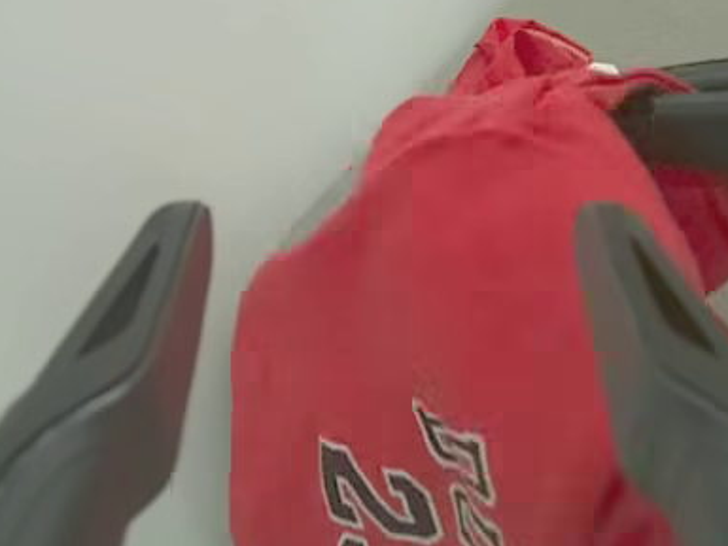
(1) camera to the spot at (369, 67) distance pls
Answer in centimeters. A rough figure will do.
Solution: 87
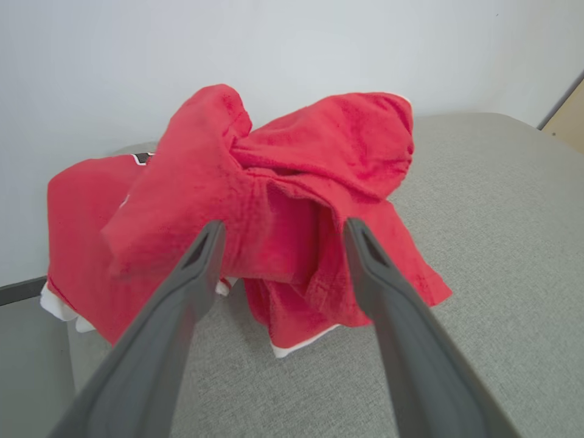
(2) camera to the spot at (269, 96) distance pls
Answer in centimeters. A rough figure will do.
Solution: 47
